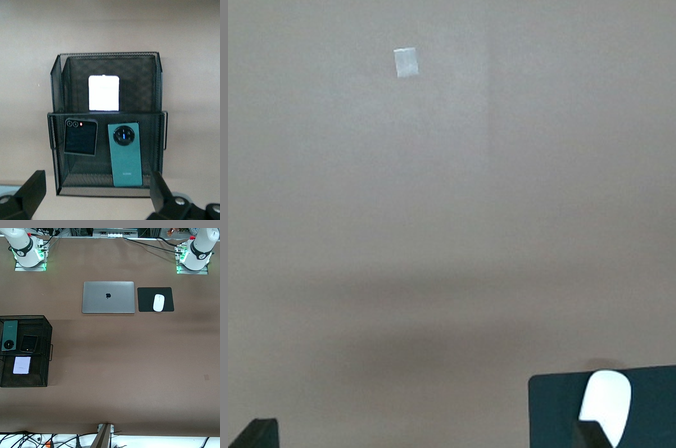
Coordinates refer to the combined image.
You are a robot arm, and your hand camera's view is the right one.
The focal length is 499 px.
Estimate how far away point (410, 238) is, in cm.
59.3
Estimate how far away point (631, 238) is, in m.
0.604
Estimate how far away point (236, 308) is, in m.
0.599
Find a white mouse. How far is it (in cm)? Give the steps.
Position in the image: (605, 402)
Edge pixels: (582, 399), (629, 413)
Apparent size = sqrt((629 - 582)^2 + (413 - 399)^2) = 49 px
Actual size: about 6.3 cm
Depth = focal length * actual size / apparent size = 499 * 6.3 / 49 = 64.2 cm
